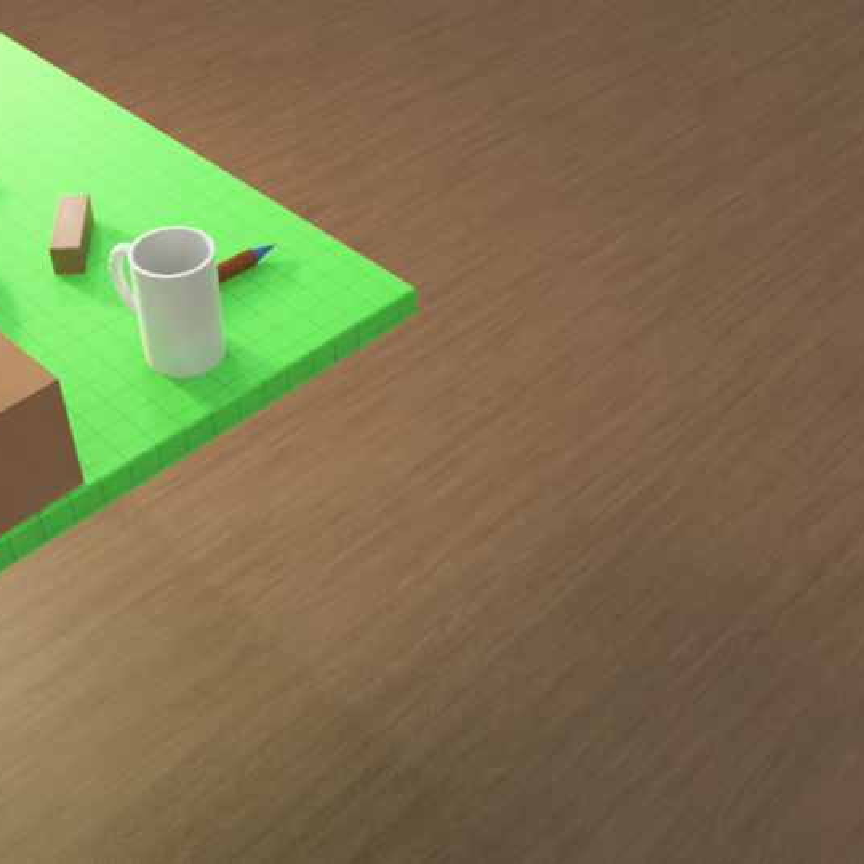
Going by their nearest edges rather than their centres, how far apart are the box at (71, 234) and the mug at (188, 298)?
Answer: 8.1 centimeters
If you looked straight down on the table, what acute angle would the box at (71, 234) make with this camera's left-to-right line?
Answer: 83°
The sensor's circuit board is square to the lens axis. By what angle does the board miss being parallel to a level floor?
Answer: 45°
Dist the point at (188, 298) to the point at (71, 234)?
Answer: 20.4 centimeters
